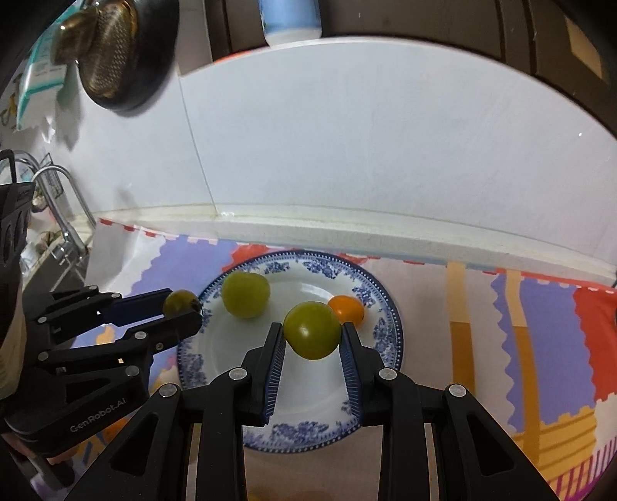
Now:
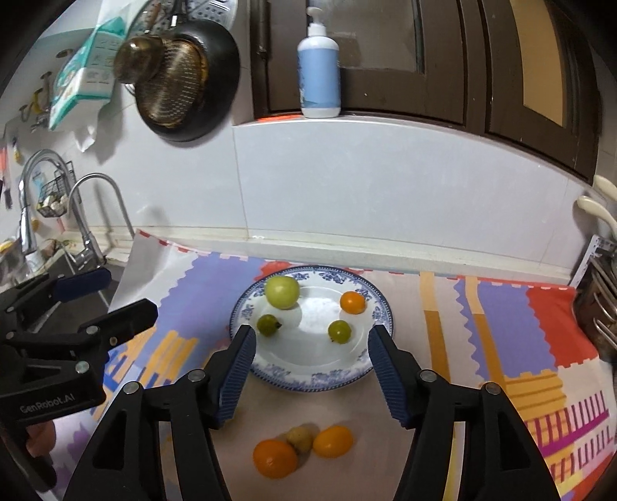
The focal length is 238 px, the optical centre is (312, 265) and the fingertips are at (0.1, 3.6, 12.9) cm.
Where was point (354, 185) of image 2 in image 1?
[348, 134]
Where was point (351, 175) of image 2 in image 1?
[342, 118]
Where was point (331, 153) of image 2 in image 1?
[308, 89]
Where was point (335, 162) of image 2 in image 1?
[316, 102]
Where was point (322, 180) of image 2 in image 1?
[299, 129]
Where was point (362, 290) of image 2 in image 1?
[362, 290]
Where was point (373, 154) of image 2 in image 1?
[373, 85]
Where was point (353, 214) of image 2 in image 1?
[350, 176]
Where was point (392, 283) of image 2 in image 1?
[407, 277]
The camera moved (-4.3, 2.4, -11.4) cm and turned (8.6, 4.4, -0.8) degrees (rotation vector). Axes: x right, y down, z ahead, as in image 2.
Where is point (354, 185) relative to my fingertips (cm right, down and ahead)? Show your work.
Same point in image 1: (348, 134)
Lens distortion: noticeable, but triangulation still works here
Without the rotation = (348, 134) rotated by (-8.6, -4.4, 0.8) degrees = (329, 179)
Shift in x = 329 − 354 = -25 px
Pixels from centre = 329 − 312 = 17 px
Depth = (focal length × move right − pixels from centre × move ahead) / shift = (238 × (-4.3) − 17 × (-11.4)) / (-25) = (-1023.4 − (-193.8)) / (-25) = -829.6 / (-25) = 33.2 cm
Right of the camera ≈ 6.2 cm
Down from the camera ≈ -11.7 cm
Offset = (right, down, depth) − fingertips = (6.2, -11.7, 33.2) − (0.1, 3.6, 12.9) = (6.1, -15.3, 20.3) cm
Between the fingers? no
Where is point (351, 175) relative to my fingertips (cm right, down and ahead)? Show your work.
Same point in image 1: (342, 118)
Lens distortion: noticeable, but triangulation still works here
Without the rotation = (342, 118) rotated by (-8.6, -4.4, 0.8) degrees = (324, 165)
Shift in x = 324 − 351 = -27 px
Pixels from centre = 324 − 312 = 12 px
Depth = (focal length × move right − pixels from centre × move ahead) / shift = (238 × (-4.3) − 12 × (-11.4)) / (-27) = (-1023.4 − (-136.8)) / (-27) = -886.6 / (-27) = 32.8 cm
Right of the camera ≈ 5.8 cm
Down from the camera ≈ -13.2 cm
Offset = (right, down, depth) − fingertips = (5.8, -13.2, 32.8) − (0.1, 3.6, 12.9) = (5.7, -16.8, 19.9) cm
Between the fingers? no
